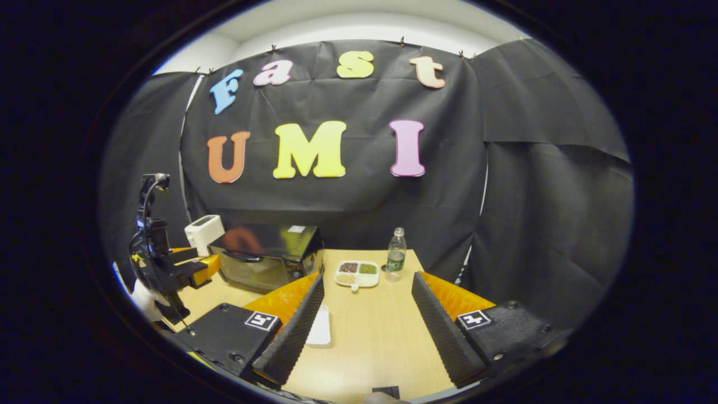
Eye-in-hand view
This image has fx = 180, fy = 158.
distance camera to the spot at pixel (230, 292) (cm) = 42.9
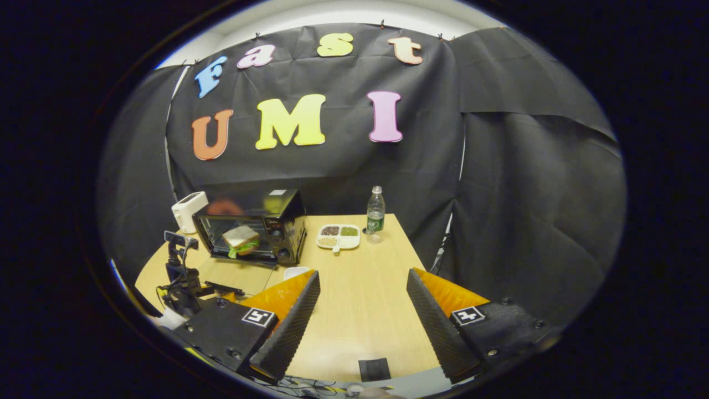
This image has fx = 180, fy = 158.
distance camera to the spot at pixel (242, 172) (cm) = 74.7
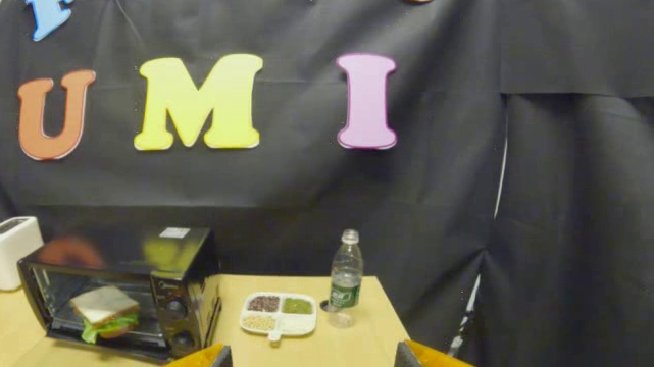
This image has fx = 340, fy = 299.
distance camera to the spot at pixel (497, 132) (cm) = 84.9
